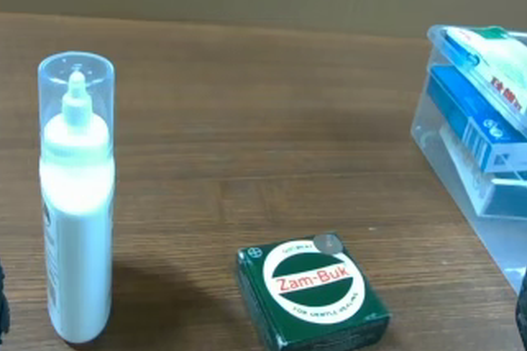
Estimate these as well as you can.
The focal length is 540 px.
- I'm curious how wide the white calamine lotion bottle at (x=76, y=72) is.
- About 2.7 centimetres
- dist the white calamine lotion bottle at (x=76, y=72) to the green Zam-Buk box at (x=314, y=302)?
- About 16.6 centimetres
